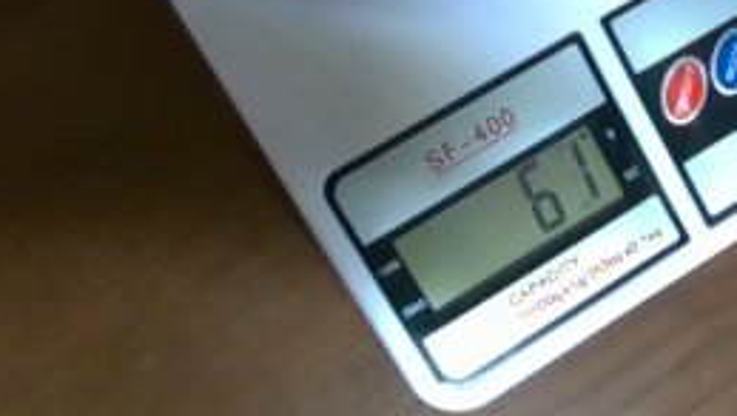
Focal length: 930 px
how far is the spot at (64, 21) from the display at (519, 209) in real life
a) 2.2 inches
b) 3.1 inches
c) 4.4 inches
c
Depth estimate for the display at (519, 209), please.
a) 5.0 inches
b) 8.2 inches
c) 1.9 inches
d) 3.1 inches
b
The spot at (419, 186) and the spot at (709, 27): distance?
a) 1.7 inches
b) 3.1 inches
b
